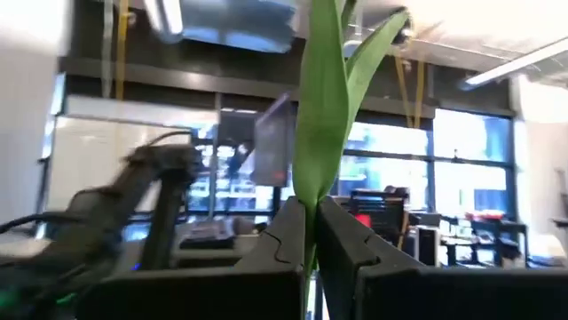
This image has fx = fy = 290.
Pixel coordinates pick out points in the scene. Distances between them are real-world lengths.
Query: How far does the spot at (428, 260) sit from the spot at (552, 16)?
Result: about 10.2 feet
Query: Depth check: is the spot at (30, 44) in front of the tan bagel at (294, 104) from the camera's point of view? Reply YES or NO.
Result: I can't see the tan bagel here.
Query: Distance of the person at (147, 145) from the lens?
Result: I can't find the person in this picture.
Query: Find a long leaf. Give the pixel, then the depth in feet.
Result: (321, 107), 0.3 feet
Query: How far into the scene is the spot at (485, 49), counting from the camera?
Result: about 12.1 feet
